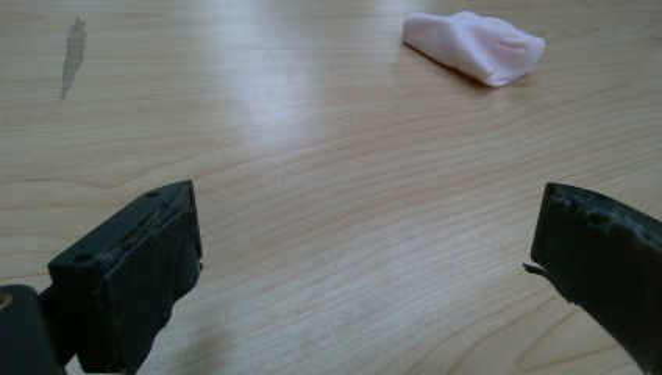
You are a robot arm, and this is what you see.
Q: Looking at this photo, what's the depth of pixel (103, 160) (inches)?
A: around 5.8 inches
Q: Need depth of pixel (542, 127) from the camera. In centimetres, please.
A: around 21.7 centimetres
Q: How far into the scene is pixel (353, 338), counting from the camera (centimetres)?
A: around 11.3 centimetres
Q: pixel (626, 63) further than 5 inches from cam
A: yes
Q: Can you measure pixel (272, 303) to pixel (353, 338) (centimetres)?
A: around 3.0 centimetres
